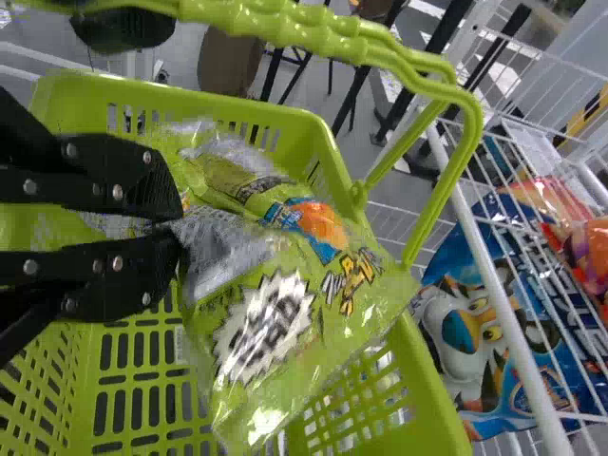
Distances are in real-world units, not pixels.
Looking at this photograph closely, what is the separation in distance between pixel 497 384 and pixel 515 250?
0.15 meters

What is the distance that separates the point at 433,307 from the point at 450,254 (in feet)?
0.25

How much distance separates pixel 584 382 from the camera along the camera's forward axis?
347 millimetres

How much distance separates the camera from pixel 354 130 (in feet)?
7.33

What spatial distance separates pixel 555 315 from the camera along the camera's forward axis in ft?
1.22

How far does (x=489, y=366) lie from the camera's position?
0.41 metres

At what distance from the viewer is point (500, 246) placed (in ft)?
1.45

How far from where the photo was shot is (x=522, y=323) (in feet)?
1.30

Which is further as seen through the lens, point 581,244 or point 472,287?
point 472,287

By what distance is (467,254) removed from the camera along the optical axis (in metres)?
0.47

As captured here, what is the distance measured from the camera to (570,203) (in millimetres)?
453

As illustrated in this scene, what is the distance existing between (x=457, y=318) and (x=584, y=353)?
130mm

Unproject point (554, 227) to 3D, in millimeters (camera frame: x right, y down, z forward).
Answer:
(276, 2, 416)

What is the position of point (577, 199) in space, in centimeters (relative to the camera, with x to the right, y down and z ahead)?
(33.4, -3.3, 46.0)

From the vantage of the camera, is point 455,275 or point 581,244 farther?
point 455,275

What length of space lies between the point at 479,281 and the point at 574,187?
179mm

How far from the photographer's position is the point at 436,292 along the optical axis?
19.35 inches

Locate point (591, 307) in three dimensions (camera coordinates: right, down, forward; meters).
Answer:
(0.280, 0.081, 0.367)

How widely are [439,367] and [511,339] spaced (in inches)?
8.91

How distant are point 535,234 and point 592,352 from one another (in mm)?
133
